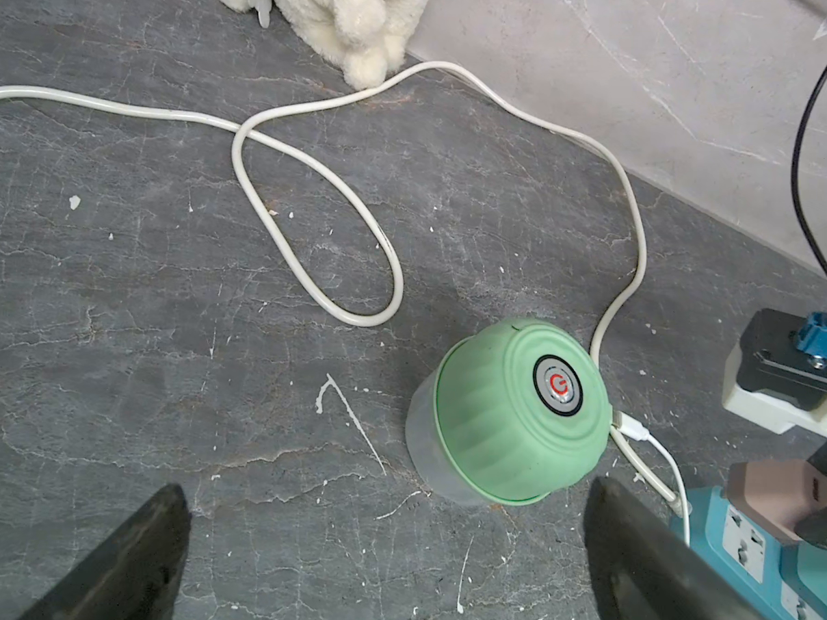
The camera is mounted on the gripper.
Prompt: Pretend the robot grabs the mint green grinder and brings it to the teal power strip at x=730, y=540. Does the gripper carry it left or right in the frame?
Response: right

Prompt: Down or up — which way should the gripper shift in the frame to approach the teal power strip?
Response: down

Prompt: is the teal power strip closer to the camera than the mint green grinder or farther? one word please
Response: farther

